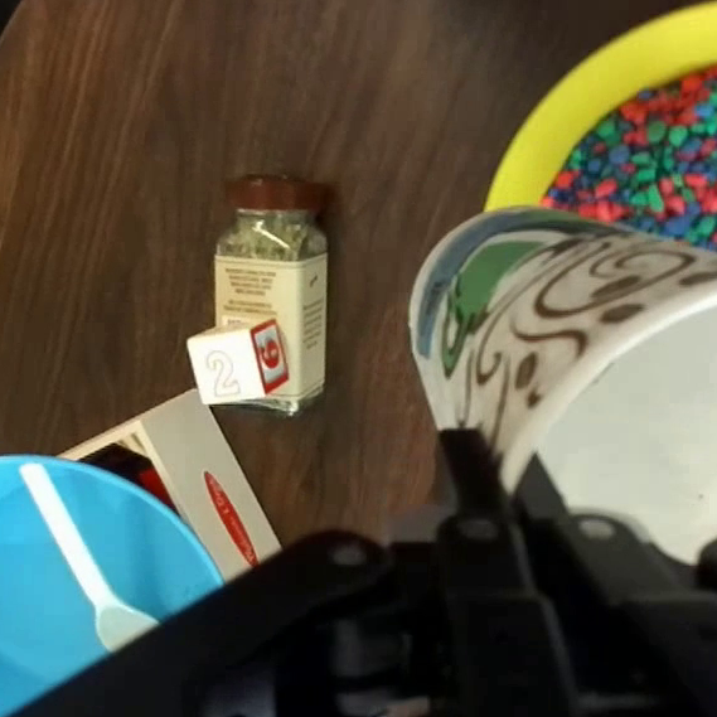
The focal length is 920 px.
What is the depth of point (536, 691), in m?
0.09
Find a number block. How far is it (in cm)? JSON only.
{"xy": [236, 353], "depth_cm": 39.0}
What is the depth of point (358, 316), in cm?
44.4
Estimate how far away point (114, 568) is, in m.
0.43
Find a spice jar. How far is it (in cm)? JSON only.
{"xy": [275, 243], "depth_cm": 40.6}
